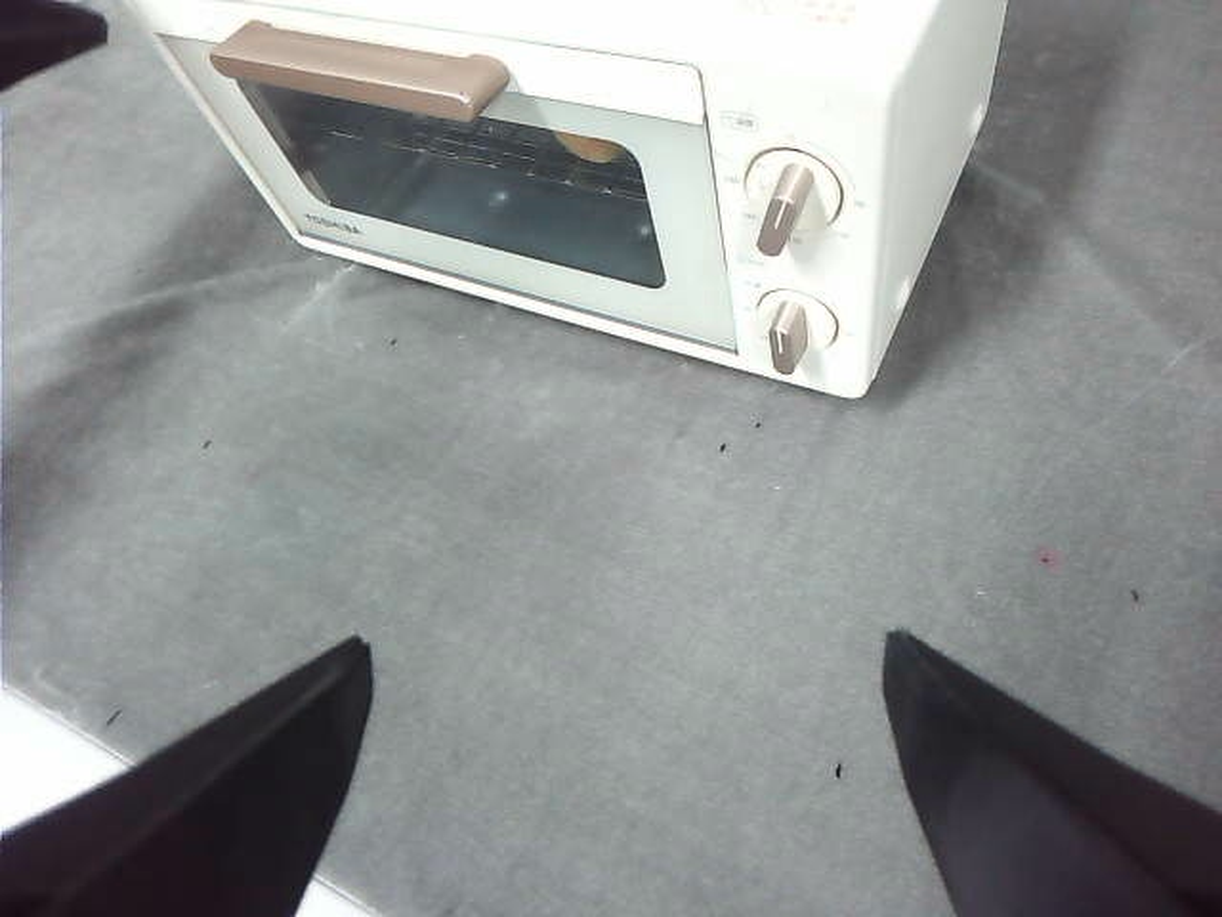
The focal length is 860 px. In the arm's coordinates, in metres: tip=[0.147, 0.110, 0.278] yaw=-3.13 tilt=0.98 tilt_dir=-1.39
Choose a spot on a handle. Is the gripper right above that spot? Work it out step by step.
Handle: pixel (371, 75)
Where the gripper would land: (787, 900)
Gap right in the picture ≈ -0.117 m
Gap up in the picture ≈ 0.264 m
Picture right, in the arm's axes = (cos(yaw), sin(yaw)) = (cos(-3.13), sin(-3.13)) = (-1.000, -0.012)
Picture up, in the arm's axes = (-sin(yaw), cos(yaw)) = (0.012, -1.000)
Move = gap right * picture right + gap up * picture up = -0.117 * (-1.000, -0.012) + 0.264 * (0.012, -1.000) = (0.120, -0.263) m
New position = tip + move = (0.147, 0.110) + (0.120, -0.263) = (0.267, -0.153) m
Length of the move = sqrt(0.120^2 + (-0.263)^2) = 0.289 m
Lined up (within 0.02 m)? 0.289 >= 0.02, so no
